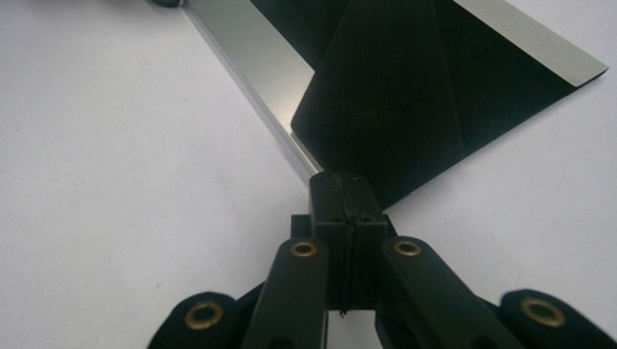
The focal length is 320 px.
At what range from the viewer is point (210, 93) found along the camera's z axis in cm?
14.1

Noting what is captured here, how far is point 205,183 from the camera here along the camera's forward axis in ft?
0.387

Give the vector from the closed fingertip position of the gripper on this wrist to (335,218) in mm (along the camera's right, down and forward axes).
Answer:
(-2, 4, -37)

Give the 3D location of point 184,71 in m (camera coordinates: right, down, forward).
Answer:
(-0.058, -0.048, 0.147)

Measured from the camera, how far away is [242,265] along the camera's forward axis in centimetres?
10.4

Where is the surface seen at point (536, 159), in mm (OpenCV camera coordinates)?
(96, -6, 132)

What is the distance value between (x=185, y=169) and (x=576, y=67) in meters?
0.199

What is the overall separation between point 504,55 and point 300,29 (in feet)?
0.352

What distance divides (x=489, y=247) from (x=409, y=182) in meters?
0.035

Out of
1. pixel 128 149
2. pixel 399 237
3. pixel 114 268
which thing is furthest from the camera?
pixel 128 149

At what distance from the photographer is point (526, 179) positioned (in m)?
0.127

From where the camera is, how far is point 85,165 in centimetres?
11.9

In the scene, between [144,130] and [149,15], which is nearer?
[144,130]

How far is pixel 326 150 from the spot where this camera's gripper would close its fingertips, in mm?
15

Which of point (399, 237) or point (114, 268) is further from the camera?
point (114, 268)

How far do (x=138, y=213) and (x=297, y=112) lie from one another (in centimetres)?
7.2

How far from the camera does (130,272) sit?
10.1 centimetres

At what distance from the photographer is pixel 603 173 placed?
0.428 feet

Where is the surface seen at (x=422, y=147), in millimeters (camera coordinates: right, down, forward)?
(45, -11, 125)

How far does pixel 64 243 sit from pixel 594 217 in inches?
7.50

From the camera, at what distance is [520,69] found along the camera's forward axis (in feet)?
0.523

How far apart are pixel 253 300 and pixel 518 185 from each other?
11.5cm

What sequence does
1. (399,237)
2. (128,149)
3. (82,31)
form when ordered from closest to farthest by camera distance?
(399,237), (128,149), (82,31)

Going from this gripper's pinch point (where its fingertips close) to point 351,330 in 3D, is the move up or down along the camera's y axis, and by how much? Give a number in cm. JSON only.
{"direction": "down", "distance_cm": 3.3}

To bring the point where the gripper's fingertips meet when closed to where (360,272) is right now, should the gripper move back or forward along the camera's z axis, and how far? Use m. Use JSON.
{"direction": "back", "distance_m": 0.038}

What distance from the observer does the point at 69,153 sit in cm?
12.1

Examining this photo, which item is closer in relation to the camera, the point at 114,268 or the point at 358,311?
the point at 358,311
